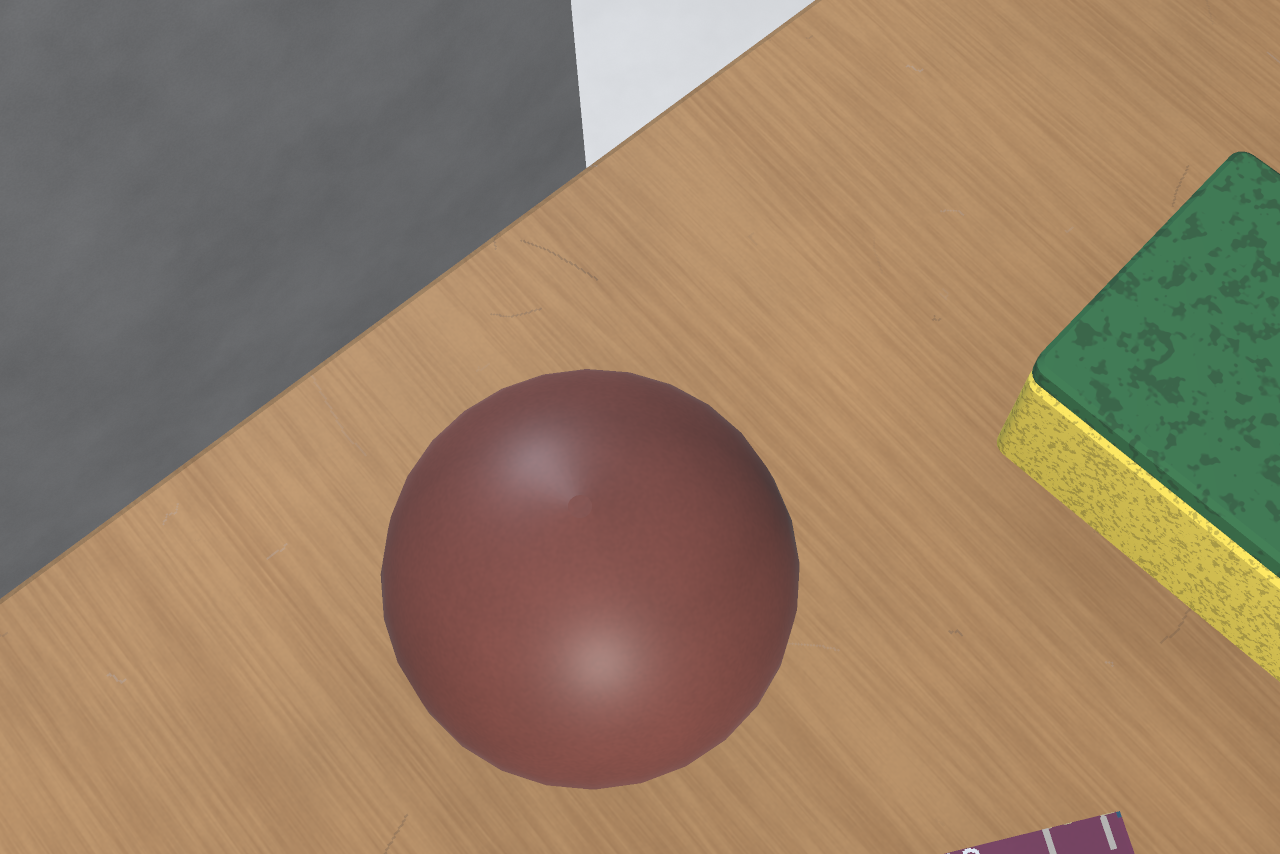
dist the ball at (590, 579) to the spot at (99, 825)?
A. 28 centimeters
B. 11 centimeters
C. 7 centimeters
D. 18 centimeters
B. 11 centimeters
Is the spot at (704, 759) more distant from the camera than 60 centimeters?
A. No
B. Yes
A. No
Estimate the camera's range to the ball at (590, 579).
A. 43 centimeters
B. 22 centimeters
B. 22 centimeters
Could you estimate how far the spot at (322, 264) is from the camera?
A. 148 centimeters
B. 73 centimeters
B. 73 centimeters
Taking depth into account, what's the distance between the spot at (643, 677) and the spot at (322, 264)?
A. 101 centimeters
B. 54 centimeters
B. 54 centimeters
Give me the depth of the spot at (480, 762).
A. 58 centimeters
B. 28 centimeters
C. 40 centimeters
B. 28 centimeters
